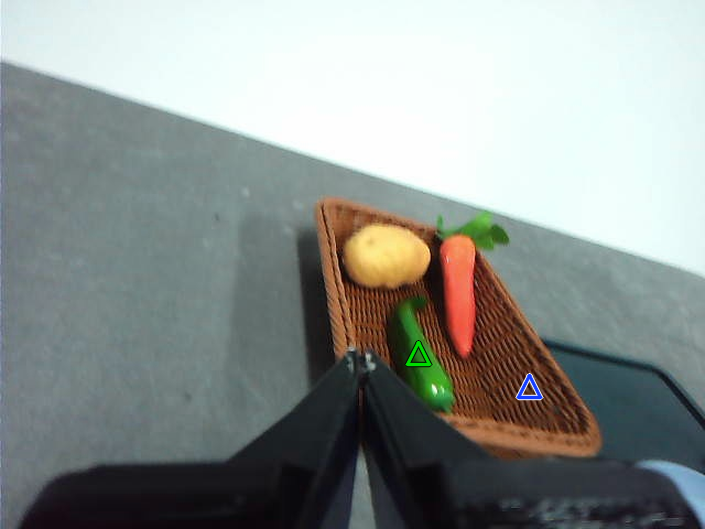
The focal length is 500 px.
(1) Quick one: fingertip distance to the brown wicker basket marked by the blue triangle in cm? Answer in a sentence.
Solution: The brown wicker basket marked by the blue triangle sits 31.1 cm from the gripper's fingertips.
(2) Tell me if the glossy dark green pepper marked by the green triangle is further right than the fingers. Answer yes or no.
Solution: Yes.
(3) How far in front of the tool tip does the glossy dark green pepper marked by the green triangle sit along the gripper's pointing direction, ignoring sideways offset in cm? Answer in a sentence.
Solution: The approach-axis offset between the TCP and the glossy dark green pepper marked by the green triangle is 21.7 cm.
